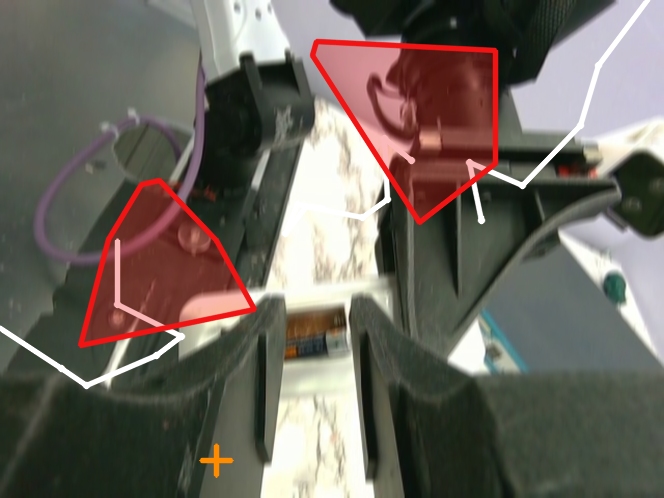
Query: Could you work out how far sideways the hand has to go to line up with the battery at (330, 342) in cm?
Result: right 0.4 centimeters
